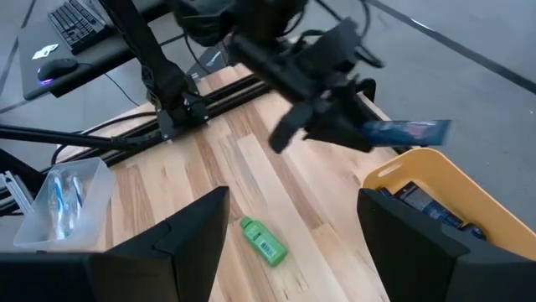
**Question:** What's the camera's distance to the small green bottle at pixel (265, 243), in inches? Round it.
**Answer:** about 18 inches

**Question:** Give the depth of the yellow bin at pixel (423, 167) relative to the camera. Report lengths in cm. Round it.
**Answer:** about 46 centimeters

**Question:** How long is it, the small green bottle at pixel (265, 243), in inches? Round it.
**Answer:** about 4 inches

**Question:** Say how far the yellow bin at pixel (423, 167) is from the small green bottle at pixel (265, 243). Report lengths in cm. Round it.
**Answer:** about 30 centimeters

